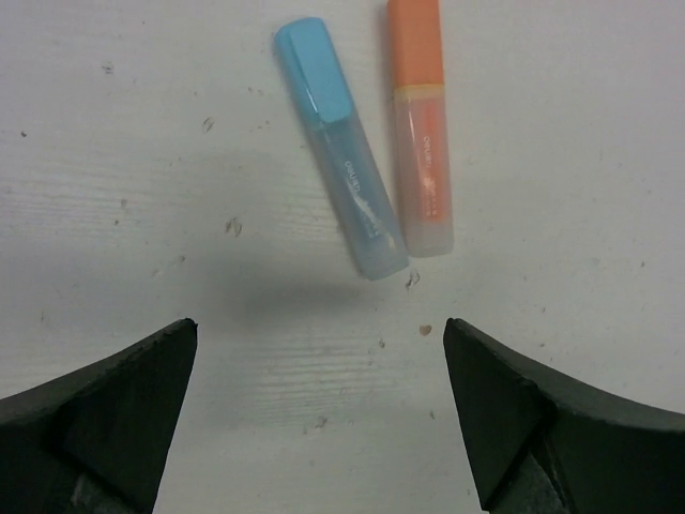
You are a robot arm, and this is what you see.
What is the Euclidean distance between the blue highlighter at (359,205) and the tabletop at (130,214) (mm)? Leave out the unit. 100
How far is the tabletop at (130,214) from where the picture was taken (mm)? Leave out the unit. 178
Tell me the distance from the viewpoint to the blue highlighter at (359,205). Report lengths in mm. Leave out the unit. 191
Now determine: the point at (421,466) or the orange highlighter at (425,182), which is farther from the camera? point at (421,466)
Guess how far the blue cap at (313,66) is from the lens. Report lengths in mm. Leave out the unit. 173
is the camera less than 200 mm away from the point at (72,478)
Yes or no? Yes
